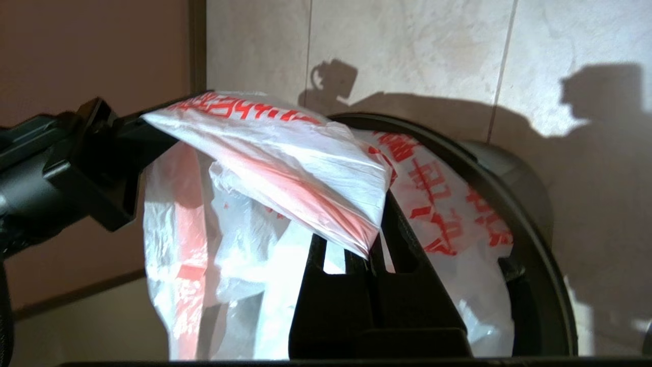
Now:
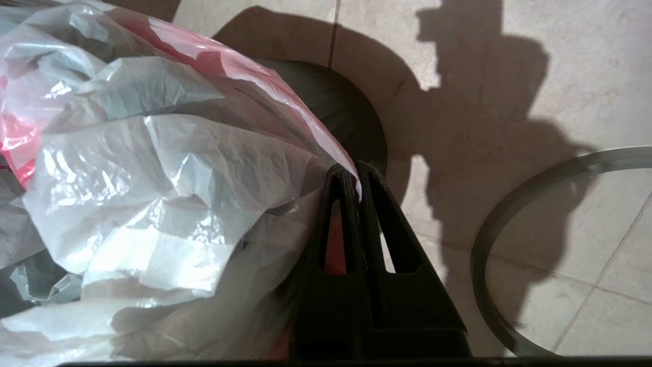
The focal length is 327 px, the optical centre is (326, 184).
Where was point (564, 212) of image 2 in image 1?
out of view
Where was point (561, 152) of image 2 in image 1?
out of view
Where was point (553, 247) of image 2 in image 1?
out of view
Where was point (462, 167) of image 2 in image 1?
[623, 262]
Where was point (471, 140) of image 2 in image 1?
[632, 238]
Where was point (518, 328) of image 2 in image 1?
out of view
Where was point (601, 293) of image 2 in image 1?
out of view
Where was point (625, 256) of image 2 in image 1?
out of view
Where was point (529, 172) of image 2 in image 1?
out of view
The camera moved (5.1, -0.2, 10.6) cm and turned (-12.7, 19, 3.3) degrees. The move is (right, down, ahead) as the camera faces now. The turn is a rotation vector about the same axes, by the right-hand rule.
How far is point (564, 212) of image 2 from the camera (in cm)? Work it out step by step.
Match in image 1: out of view, so can't triangulate
Estimated depth ≈ 29.4 cm
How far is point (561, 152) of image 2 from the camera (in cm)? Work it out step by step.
Match in image 1: out of view, so can't triangulate
Estimated depth ≈ 27.8 cm
